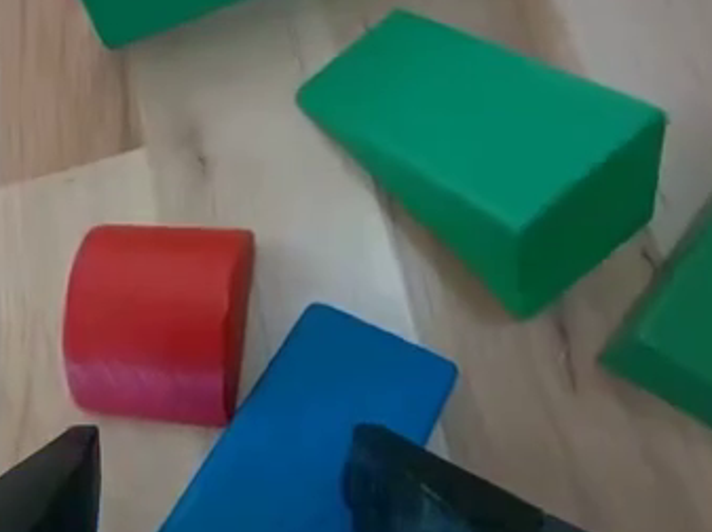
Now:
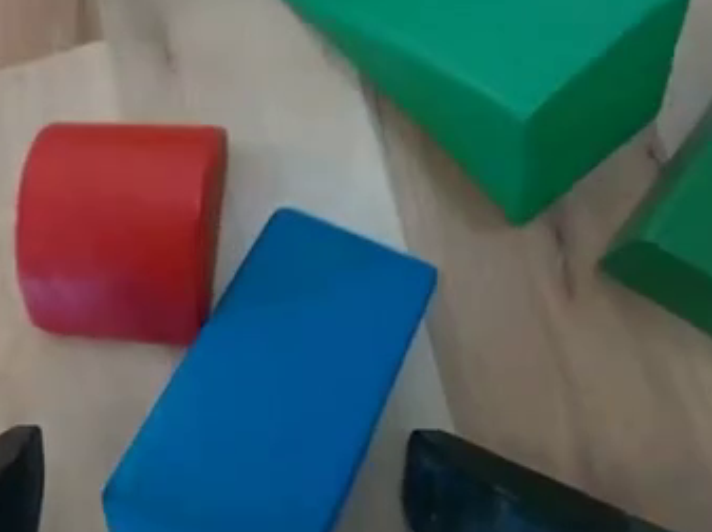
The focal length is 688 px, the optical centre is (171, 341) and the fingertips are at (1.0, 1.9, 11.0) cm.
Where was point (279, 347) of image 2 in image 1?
[303, 431]
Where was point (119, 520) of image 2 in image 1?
out of view
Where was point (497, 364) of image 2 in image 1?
[505, 450]
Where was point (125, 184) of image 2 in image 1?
[162, 281]
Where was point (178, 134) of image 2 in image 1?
[209, 236]
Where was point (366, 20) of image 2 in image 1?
[377, 137]
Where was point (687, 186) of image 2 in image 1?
[677, 291]
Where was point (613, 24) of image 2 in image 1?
[597, 148]
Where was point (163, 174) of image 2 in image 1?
[196, 272]
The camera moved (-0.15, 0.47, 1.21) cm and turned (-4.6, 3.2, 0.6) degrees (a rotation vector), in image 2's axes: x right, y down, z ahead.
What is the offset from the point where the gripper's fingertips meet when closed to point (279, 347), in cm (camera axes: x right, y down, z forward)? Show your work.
In image 1: (303, 431)
Lens distortion: small
With the camera's turn undone = (303, 431) rotated by (4.6, -3.2, -0.6) degrees = (263, 374)
Shift in y = 374 - 347 = 27 px
Pixels from centre = 374 - 341 = 33 px
Depth = (focal length * move down - pixels from centre * move ahead) / shift = (688 * 0.47 - 33 * 1.21) / 27 = (323.36 - 39.93) / 27 = 283.43 / 27 = 10.5 cm
Right of the camera = (x - centre x) * depth / focal length = (279 - 171) * 10.5 / 688 = 1.6 cm
Down from the camera = (y - centre y) * depth / focal length = (347 - 341) * 10.5 / 688 = 0.1 cm
Offset = (right, down, depth) - fingertips = (1.6, 0.1, 10.5) - (1.0, 1.9, 11.0) = (0.6, -1.8, -0.5) cm
Is that point where the fingertips would close? no
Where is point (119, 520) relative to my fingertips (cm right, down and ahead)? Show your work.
In image 1: out of view, so can't triangulate
Estimated depth: about 9.6 cm
Right of the camera = (x - centre x) * depth / focal length = (119 - 171) * 9.6 / 688 = -0.7 cm
Down from the camera = (y - centre y) * depth / focal length = (520 - 341) * 9.6 / 688 = 2.5 cm
Offset = (right, down, depth) - fingertips = (-0.7, 2.5, 9.6) - (1.0, 1.9, 11.0) = (-1.7, 0.6, -1.4) cm
Is that point where the fingertips would close? yes
